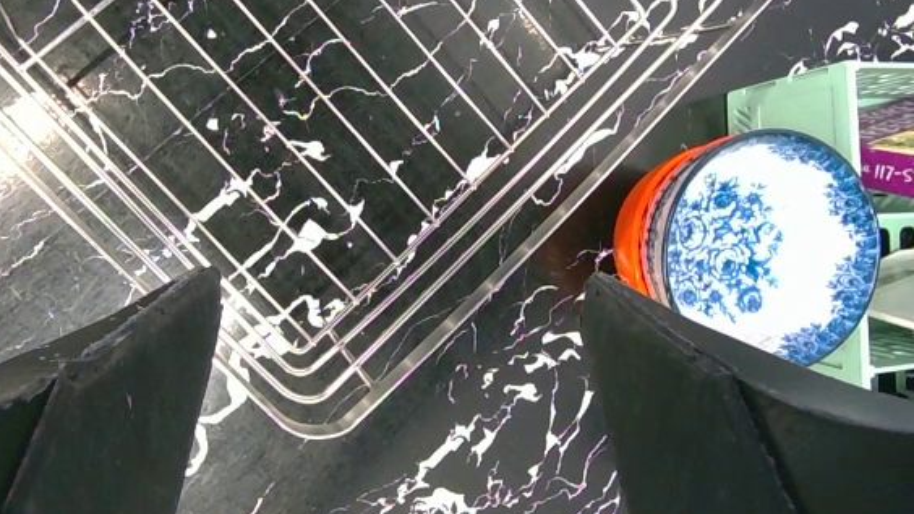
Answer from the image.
Check the distance from my fingertips to the blue-and-white bowl seen at x=764, y=234. roughly 286 mm
